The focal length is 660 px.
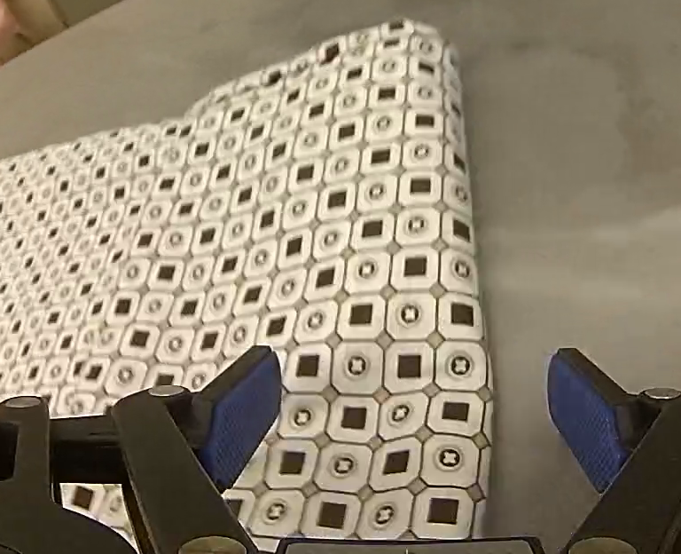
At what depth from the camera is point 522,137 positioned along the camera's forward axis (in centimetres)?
24.1

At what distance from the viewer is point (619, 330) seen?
175 mm

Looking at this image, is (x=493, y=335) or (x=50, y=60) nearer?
(x=493, y=335)

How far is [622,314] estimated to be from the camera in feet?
0.581

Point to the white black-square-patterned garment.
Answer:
(259,264)

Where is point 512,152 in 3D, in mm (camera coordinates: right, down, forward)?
(63, -46, 238)

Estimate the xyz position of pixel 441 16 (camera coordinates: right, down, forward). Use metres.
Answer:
(0.050, -0.134, 0.320)

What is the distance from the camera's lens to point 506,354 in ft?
0.609

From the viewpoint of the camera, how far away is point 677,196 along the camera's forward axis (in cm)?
19.2

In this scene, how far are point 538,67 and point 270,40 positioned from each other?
18.9cm

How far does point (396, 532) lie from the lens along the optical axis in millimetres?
149

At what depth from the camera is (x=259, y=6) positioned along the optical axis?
43.0cm

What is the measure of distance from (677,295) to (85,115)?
1.339ft

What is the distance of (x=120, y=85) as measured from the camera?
45.0 centimetres

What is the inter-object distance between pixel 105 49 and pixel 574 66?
1.383ft

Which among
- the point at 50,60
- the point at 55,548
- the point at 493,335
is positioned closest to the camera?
the point at 55,548

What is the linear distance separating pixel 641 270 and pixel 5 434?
171 millimetres

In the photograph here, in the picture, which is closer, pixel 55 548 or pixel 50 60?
pixel 55 548
